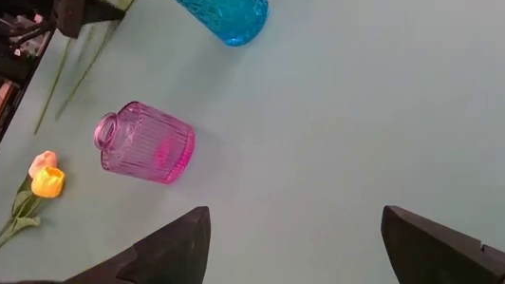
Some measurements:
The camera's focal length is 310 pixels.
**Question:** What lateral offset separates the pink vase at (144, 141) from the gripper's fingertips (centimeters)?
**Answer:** left 12.6 centimeters

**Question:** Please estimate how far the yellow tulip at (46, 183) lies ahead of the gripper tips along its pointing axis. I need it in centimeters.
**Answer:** about 27.5 centimeters

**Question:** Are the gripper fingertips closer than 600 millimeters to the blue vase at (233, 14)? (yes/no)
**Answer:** yes

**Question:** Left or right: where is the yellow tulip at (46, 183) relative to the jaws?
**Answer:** left

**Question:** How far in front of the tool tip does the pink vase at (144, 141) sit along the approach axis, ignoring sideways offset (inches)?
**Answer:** about 6.6 inches

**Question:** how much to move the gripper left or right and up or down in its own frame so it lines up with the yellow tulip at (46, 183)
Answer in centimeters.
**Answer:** left 31.3 centimeters, down 10.7 centimeters

